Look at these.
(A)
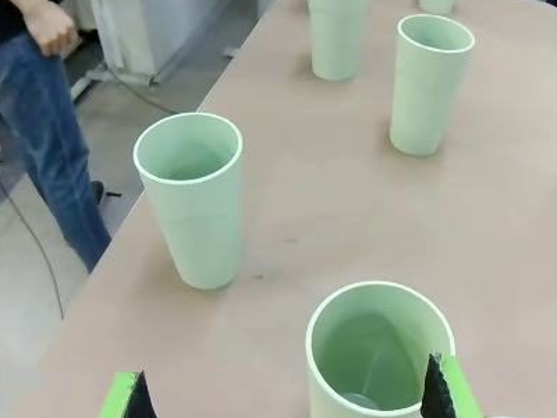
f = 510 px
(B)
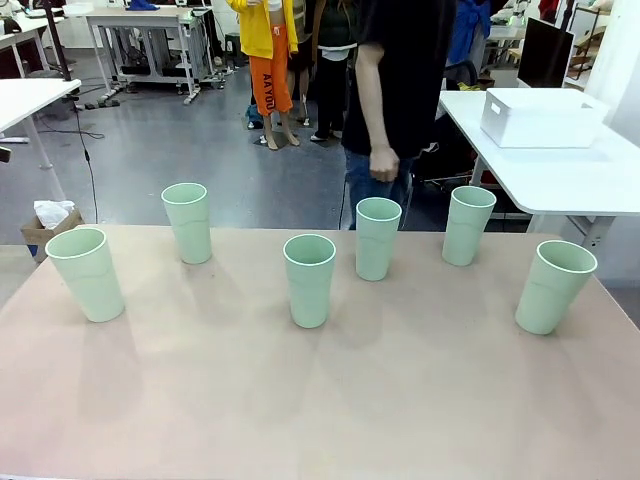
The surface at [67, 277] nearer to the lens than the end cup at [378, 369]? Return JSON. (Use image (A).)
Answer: {"result": false}
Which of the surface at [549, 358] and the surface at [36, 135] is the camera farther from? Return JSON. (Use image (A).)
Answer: {"result": "surface at [36, 135]"}
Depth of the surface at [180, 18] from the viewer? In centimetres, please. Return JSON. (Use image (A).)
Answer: {"result_cm": 242}
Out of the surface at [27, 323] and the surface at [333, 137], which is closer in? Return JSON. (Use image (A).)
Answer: {"result": "surface at [333, 137]"}
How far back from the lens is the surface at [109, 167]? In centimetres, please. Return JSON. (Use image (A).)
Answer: {"result_cm": 198}
